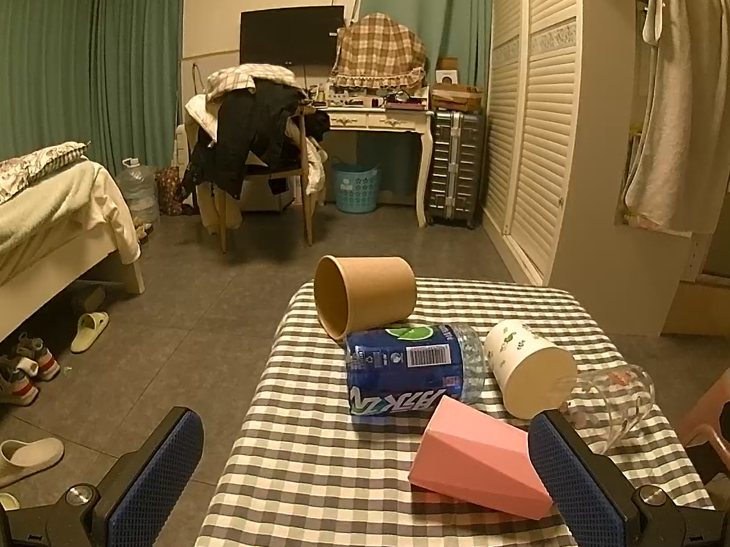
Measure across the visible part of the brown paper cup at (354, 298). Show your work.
Physical span: about 11.3 cm
Edges: (315, 298), (415, 298)
Span in the image = 415 - 315 = 100 px
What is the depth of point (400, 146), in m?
2.421
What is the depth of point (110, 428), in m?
0.867
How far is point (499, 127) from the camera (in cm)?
206.0
